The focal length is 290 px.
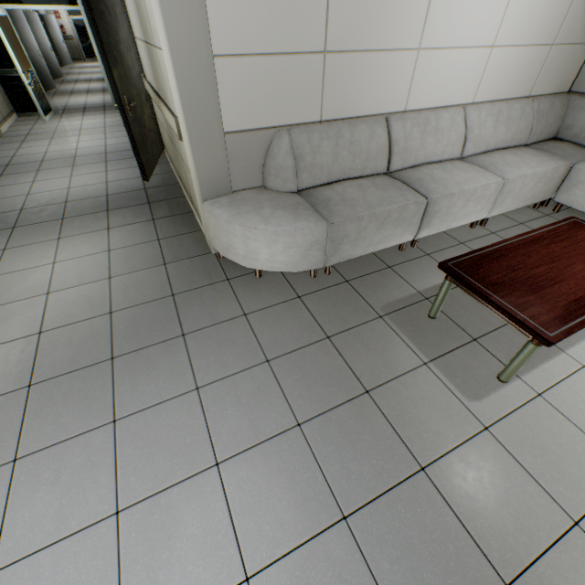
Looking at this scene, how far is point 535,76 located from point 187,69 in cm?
407

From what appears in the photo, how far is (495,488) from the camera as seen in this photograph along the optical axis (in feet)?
5.00

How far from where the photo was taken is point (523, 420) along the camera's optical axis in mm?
1787

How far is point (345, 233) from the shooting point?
2.50 meters

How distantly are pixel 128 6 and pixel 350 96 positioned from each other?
11.6 feet

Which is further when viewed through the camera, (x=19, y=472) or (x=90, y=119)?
(x=90, y=119)

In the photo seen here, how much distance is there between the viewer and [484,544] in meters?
1.36

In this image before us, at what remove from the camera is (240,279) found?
276 cm

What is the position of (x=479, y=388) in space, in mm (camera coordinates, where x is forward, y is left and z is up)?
(1943, -1242, -635)

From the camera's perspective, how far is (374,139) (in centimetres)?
285

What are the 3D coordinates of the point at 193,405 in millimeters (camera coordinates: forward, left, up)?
(1851, 627, -714)

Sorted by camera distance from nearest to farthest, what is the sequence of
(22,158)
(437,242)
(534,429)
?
1. (534,429)
2. (437,242)
3. (22,158)

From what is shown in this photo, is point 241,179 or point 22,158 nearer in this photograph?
point 241,179

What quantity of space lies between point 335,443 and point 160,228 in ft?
9.86

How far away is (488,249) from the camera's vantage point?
220 cm

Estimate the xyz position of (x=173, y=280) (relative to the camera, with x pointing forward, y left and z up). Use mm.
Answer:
(2750, 1121, 116)

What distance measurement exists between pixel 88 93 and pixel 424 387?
13388 mm

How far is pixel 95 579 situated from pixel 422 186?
3.49 metres

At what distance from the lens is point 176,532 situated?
4.56 feet

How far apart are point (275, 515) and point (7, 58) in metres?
10.6

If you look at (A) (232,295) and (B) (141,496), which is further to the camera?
(A) (232,295)

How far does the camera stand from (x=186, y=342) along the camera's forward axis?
2.21 metres

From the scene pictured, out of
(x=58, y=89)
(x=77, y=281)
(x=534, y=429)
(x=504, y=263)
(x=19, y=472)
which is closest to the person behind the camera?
(x=19, y=472)
